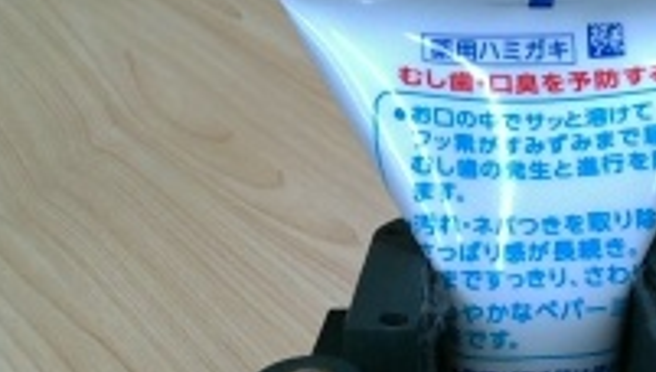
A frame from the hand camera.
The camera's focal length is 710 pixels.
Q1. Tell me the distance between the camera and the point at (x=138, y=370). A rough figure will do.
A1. approximately 276 mm

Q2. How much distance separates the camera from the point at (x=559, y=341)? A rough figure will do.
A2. approximately 84 mm

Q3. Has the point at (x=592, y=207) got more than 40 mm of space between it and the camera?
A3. yes

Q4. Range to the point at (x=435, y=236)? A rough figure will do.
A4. approximately 88 mm

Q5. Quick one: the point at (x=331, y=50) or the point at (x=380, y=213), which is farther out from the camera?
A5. the point at (x=380, y=213)

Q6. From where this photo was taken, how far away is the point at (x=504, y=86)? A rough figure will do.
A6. approximately 86 mm

